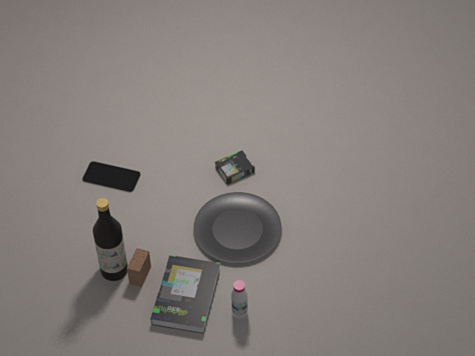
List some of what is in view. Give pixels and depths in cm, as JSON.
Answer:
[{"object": "bottle", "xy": [239, 300], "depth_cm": 272.8}, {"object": "plate", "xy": [237, 227], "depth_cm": 298.4}]

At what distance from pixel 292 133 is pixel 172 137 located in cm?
36.6

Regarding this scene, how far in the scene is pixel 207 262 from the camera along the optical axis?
2877 millimetres

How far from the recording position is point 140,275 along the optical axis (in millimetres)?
2825

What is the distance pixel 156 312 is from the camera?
277.9cm

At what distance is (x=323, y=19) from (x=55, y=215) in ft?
3.760

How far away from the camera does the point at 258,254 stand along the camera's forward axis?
2.913 metres

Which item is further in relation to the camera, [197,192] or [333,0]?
[333,0]

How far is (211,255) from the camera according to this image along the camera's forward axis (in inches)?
114.64

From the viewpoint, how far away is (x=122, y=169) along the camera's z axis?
311.8 cm

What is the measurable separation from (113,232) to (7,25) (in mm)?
1122

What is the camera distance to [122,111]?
10.747ft

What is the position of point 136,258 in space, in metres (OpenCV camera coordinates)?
(-0.272, 0.216, 2.834)

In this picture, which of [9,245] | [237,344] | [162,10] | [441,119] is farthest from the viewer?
[162,10]

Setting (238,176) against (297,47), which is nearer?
(238,176)

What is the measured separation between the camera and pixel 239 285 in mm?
2709

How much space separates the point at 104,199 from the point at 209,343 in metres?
0.469

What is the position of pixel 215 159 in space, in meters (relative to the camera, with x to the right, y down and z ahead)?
(-0.065, -0.056, 3.150)
